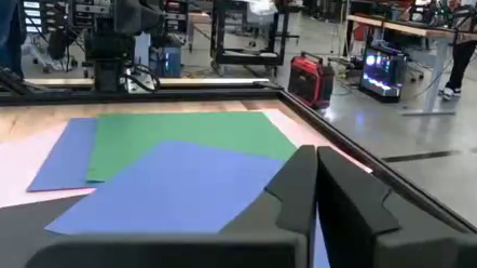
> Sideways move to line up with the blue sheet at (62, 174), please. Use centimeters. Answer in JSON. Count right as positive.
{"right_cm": -29.3}
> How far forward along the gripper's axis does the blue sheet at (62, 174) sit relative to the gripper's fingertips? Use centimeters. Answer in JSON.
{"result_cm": 28.4}
